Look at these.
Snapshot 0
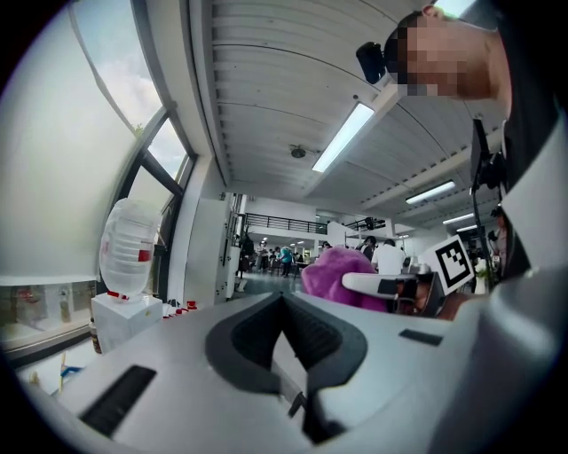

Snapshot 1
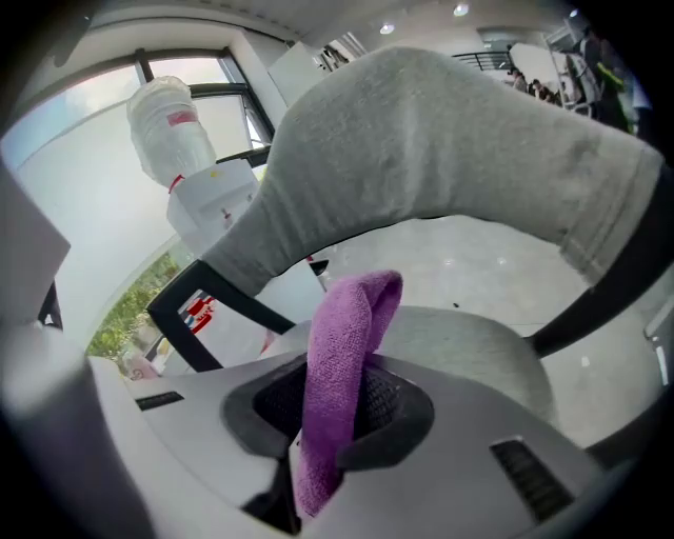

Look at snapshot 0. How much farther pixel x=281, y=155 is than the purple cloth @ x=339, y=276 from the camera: 1.98 m.
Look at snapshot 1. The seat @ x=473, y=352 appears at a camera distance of 0.13 m.
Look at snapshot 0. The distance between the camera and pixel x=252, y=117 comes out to 1.46 m.
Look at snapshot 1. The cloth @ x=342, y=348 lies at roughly 0.08 m from the camera.
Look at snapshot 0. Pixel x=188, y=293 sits 1.36 m from the camera.
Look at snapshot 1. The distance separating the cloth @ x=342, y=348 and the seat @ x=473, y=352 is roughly 0.17 m.
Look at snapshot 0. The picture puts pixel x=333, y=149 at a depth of 1.48 m.
